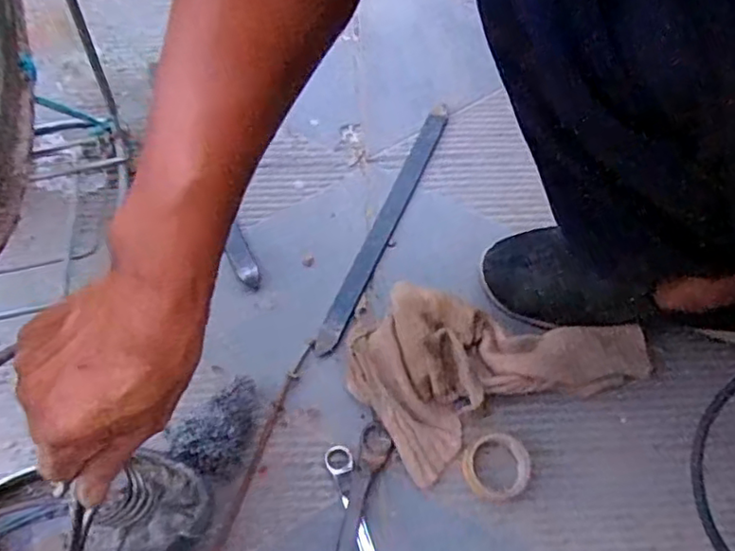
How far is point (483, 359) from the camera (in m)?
0.496
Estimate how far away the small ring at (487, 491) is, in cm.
48.9
